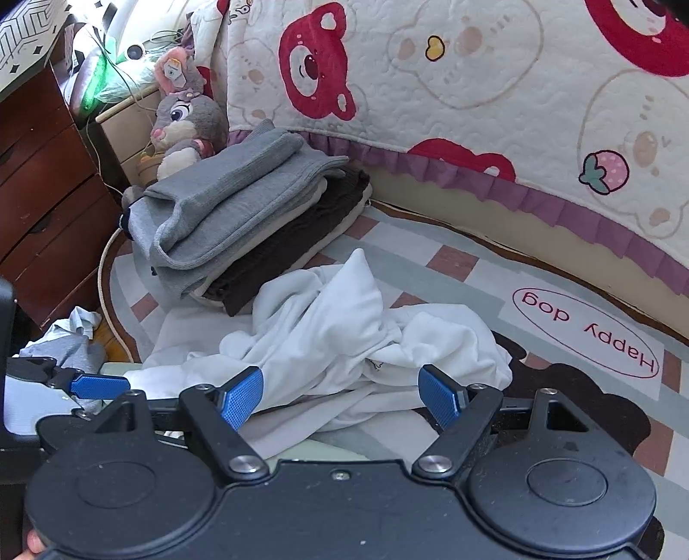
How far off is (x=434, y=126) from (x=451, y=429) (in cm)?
51.1

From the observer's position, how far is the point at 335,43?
0.44 m

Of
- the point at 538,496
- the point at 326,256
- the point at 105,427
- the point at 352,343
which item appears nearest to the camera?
the point at 538,496

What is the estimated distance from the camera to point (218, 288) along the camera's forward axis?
0.41 meters

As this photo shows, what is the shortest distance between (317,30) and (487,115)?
1.187ft

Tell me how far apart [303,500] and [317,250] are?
0.53m

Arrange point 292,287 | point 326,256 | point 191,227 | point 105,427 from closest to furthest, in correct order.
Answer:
point 105,427 → point 191,227 → point 292,287 → point 326,256

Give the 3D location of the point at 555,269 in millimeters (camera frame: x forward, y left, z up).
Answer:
(449, -368, 58)

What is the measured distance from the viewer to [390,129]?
1.670ft

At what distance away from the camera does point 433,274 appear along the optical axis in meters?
0.49

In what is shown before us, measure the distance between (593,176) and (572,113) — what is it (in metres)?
0.09

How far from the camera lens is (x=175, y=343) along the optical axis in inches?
18.77

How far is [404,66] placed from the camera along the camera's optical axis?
404 millimetres

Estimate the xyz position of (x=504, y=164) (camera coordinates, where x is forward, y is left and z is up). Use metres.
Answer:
(0.408, -0.254, 0.212)

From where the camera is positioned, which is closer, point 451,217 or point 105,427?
point 105,427

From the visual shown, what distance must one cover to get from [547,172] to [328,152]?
45.5 cm

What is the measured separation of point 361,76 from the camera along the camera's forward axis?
46.5 centimetres

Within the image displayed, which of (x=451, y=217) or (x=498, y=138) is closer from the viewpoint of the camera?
(x=498, y=138)

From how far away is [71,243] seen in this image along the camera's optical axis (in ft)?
1.97

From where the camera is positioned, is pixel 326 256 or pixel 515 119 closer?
pixel 515 119

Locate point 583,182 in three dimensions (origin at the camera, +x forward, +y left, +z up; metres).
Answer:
(0.330, -0.346, 0.170)

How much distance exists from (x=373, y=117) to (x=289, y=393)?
1.598ft

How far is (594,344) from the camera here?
1.135 feet
